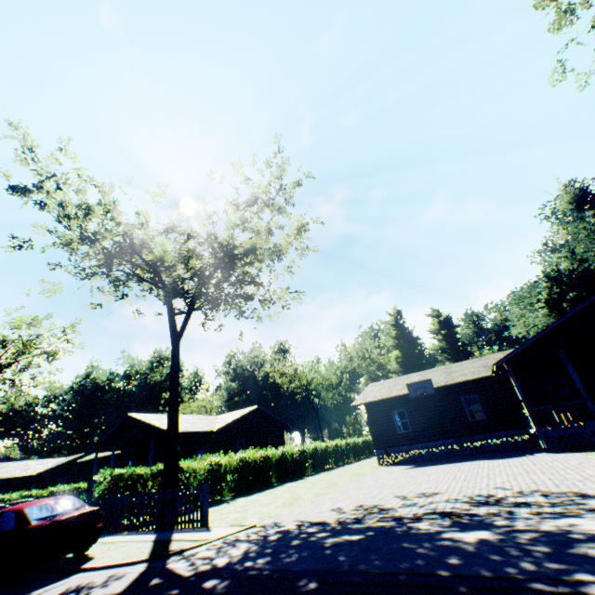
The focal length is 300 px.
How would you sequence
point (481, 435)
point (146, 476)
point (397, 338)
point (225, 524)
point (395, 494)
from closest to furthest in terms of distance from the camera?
point (225, 524) < point (395, 494) < point (146, 476) < point (481, 435) < point (397, 338)

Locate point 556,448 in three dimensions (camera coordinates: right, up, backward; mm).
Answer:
(13748, -8022, -15797)

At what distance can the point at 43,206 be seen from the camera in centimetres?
1531

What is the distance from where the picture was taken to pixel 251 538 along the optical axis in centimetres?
746

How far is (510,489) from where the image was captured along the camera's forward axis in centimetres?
848

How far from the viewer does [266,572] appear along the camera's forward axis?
5234mm

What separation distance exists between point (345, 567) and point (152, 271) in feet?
72.5

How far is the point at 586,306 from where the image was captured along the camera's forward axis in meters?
15.4

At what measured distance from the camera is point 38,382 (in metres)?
36.3

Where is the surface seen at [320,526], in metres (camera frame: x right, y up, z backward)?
(0.59, -5.98, -7.76)

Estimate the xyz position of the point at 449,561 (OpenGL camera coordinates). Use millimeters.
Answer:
(2271, -3938, -4445)

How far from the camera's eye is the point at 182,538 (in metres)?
8.52

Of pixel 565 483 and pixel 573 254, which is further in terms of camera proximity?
pixel 573 254

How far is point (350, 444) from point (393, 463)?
52.0 ft

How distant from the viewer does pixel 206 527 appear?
31.3 feet

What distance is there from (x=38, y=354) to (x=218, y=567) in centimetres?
4350

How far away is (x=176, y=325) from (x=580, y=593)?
59.6 feet

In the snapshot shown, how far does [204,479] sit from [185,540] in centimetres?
1035

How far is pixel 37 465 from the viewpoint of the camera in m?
45.8

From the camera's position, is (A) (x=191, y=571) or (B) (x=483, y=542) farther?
(A) (x=191, y=571)

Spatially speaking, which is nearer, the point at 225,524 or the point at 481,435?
the point at 225,524

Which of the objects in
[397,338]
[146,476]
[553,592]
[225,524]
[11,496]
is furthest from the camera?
[397,338]

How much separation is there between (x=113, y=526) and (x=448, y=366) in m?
25.0
